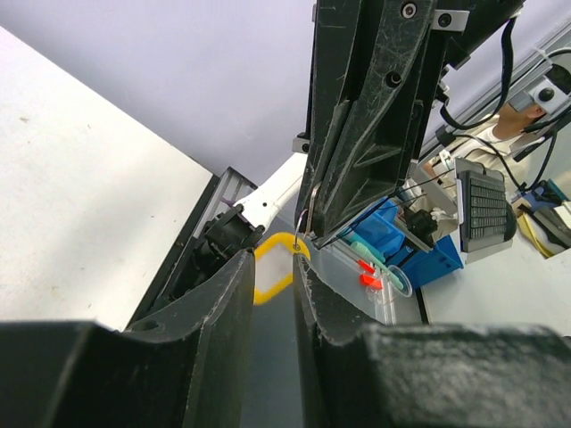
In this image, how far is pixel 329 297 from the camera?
94mm

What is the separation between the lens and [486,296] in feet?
7.71

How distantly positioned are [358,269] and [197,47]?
681 millimetres

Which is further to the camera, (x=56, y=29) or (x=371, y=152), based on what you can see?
(x=56, y=29)

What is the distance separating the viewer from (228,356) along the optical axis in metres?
0.09

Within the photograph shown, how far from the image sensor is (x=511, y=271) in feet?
7.57

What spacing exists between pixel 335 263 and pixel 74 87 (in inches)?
28.19

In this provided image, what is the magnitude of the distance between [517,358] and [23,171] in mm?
651

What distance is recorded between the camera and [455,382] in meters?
0.03

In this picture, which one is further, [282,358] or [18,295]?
[282,358]

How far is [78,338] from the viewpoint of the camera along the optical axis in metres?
0.03

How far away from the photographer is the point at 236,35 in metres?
0.68

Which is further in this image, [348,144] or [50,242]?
[50,242]

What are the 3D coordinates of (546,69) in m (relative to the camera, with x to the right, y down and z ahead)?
(0.451, -0.256, 0.595)

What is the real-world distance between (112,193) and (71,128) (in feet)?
0.49

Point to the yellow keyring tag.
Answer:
[277,268]

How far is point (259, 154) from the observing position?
0.83m

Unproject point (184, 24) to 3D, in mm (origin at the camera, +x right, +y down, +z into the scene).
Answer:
(-193, -376, 676)
